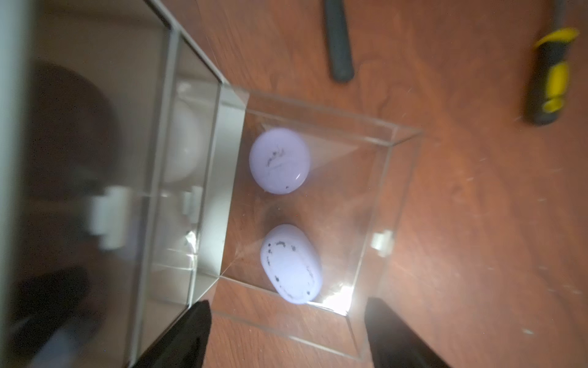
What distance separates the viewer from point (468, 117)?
0.540ft

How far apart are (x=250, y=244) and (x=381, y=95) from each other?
16.9cm

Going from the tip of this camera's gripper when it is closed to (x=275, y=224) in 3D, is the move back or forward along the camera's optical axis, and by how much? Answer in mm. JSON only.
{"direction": "forward", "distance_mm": 95}

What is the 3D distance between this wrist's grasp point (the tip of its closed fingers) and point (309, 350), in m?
0.137

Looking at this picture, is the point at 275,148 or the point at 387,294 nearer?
the point at 275,148

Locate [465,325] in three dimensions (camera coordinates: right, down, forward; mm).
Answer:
(150, 109, 174)

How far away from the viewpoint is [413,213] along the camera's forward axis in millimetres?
175

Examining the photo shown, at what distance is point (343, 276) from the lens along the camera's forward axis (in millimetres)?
185

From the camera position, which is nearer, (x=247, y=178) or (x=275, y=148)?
(x=275, y=148)

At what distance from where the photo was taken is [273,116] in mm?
184

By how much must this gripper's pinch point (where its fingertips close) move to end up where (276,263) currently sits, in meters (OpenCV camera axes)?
(-0.011, 0.005, 0.064)

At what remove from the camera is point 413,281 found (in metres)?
0.178

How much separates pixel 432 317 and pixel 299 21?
0.874 feet

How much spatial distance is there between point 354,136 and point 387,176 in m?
0.042

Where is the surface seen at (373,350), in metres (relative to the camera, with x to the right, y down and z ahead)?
(0.035, 0.065, 0.087)

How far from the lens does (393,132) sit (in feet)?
0.567

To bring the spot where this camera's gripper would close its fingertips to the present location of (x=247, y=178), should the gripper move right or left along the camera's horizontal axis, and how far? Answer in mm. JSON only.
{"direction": "left", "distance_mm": 40}

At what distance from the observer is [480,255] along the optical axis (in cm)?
16.9

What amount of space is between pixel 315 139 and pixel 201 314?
144 mm

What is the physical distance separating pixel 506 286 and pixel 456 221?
0.063 m

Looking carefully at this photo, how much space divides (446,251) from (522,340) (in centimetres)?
9.0

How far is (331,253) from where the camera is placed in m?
0.185

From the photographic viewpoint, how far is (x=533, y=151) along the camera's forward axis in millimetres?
160

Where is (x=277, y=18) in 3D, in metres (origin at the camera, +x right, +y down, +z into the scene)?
(-0.011, -0.139, 0.181)
